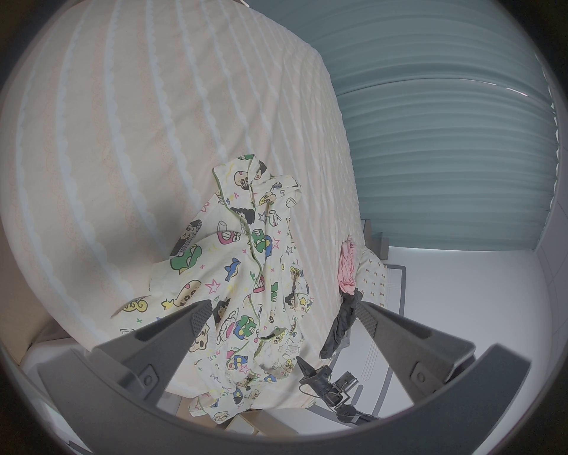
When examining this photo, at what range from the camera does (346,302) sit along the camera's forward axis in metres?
0.86

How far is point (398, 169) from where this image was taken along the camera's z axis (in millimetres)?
1106

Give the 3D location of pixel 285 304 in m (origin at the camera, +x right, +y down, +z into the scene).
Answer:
(0.007, 0.212, 0.396)

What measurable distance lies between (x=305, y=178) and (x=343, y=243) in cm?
50.3

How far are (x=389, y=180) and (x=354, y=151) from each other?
1.391 ft

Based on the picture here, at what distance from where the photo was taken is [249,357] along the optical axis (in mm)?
273

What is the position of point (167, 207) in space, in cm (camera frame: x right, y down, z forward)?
(-16.2, -2.9, 18.3)

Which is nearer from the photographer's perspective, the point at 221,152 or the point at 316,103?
the point at 221,152

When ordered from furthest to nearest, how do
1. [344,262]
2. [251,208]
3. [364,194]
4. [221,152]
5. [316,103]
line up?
[364,194] > [344,262] > [316,103] > [251,208] > [221,152]

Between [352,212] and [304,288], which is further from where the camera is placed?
[352,212]

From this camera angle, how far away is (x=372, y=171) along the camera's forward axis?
1251mm

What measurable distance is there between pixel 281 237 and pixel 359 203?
1.45 meters

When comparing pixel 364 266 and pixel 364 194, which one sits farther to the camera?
pixel 364 194

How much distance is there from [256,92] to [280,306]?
21.11 inches

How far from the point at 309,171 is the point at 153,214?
18.37 inches

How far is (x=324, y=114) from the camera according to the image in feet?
2.13

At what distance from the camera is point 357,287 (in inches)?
41.45

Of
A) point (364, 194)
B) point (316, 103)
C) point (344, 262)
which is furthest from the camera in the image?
point (364, 194)

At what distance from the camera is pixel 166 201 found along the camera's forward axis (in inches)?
7.15

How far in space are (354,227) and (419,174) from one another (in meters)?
0.82

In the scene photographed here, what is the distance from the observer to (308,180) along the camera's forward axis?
0.50 m

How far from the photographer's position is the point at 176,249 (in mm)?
193

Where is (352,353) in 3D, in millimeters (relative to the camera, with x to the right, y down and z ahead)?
(523, 954, 899)
